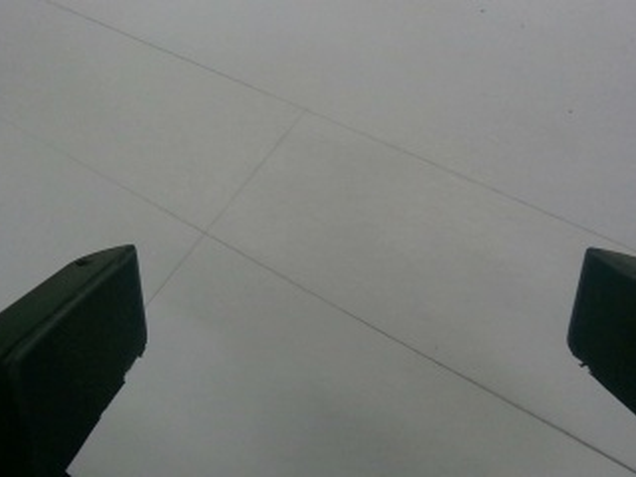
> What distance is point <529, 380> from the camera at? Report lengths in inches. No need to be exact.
7 in
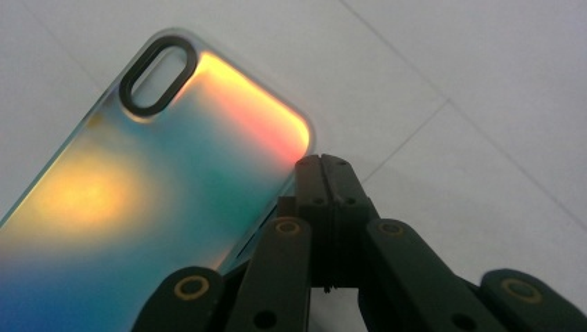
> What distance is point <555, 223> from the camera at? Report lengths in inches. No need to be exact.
4 in
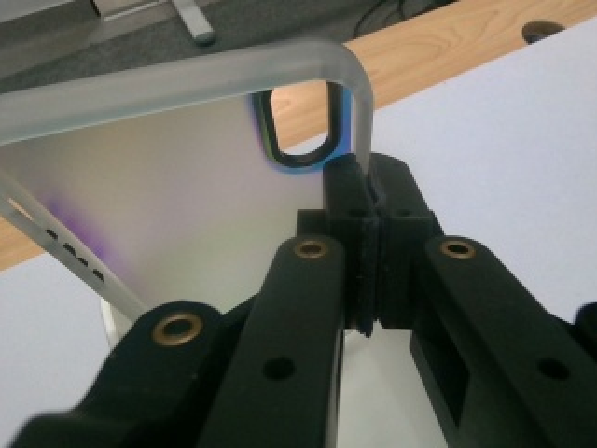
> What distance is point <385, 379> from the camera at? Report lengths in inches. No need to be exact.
8 in
